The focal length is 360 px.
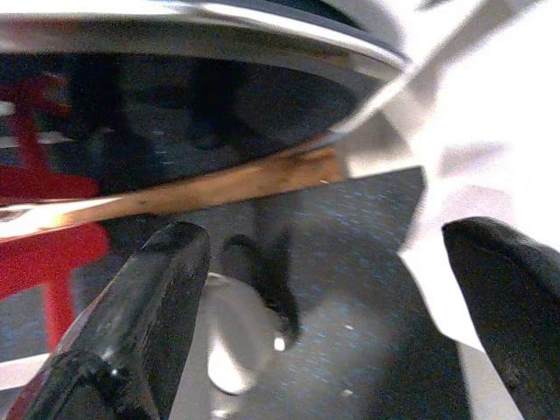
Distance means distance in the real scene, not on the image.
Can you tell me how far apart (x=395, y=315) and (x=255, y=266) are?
25.1 cm

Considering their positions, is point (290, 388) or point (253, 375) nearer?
point (253, 375)

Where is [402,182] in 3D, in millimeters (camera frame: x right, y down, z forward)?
(207, -41, 603)

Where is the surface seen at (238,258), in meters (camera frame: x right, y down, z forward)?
(-0.070, 0.087, 0.593)

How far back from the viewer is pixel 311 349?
0.60m

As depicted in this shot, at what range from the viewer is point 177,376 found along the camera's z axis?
0.07 metres

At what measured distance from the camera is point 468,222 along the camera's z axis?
0.300 feet

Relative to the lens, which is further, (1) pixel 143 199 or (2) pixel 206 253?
(1) pixel 143 199

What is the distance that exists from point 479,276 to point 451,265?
0.01 metres

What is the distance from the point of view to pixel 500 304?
0.252 ft

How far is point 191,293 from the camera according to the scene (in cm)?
8.2

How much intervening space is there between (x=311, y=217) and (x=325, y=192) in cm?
5.0

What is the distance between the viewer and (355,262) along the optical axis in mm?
602

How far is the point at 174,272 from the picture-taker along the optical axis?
0.07m

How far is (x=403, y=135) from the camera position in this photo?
681mm

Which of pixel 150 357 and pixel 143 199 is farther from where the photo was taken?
pixel 143 199

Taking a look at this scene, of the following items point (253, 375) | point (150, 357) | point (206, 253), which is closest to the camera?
point (150, 357)

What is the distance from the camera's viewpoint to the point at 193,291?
0.09 m

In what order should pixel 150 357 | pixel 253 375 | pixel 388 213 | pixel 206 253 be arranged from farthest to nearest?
pixel 388 213
pixel 253 375
pixel 206 253
pixel 150 357

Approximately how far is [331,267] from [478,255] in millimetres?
529

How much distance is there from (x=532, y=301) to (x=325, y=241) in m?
0.54

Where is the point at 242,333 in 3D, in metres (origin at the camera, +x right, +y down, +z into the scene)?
(-0.030, 0.100, 0.277)
